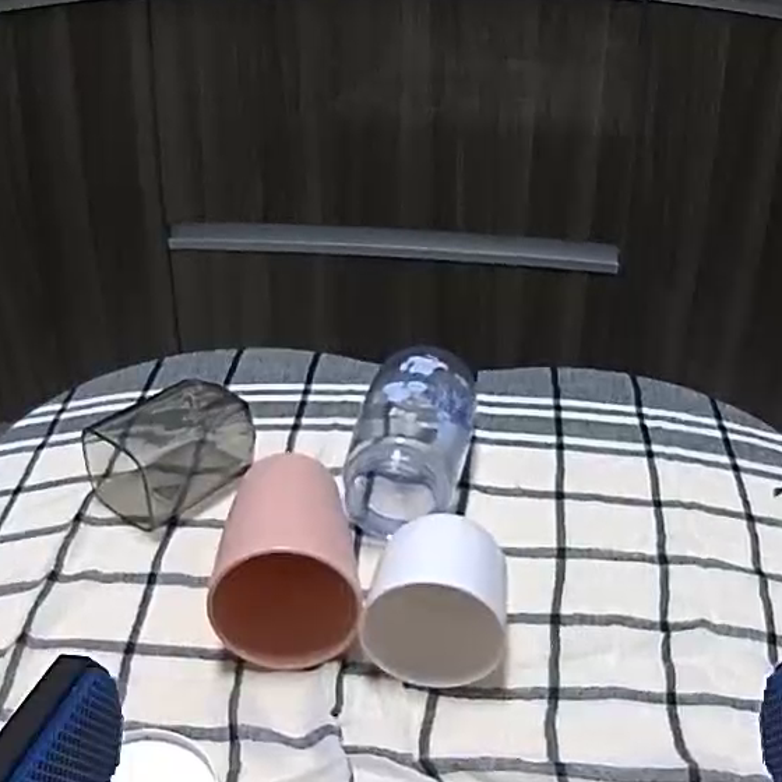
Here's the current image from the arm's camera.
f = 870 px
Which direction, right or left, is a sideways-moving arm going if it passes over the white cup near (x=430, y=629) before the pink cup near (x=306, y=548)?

left

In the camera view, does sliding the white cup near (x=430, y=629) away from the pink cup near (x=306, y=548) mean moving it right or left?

right

